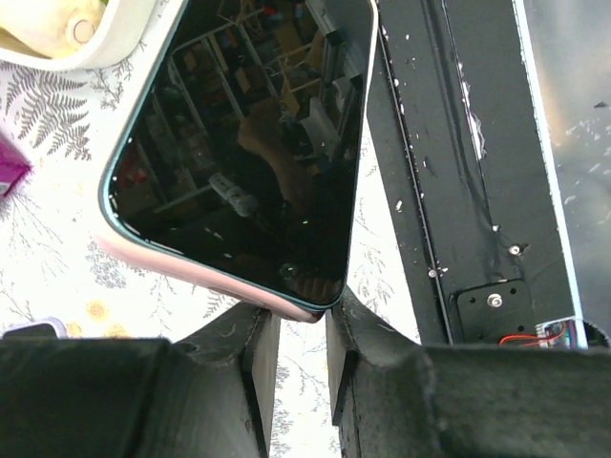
### Which one is farther, camera-wise: the surface at (523, 16) or the surface at (266, 173)?
the surface at (523, 16)

### Please tell me the depth of the surface at (544, 307) as seen from the camera. (in inches)
about 14.7 inches

### Which is closer to where the photo was taken from, the surface at (314, 256) or the surface at (115, 248)?
the surface at (115, 248)

### Tell me the distance between the camera and the surface at (578, 202). (in inches)
about 14.1 inches

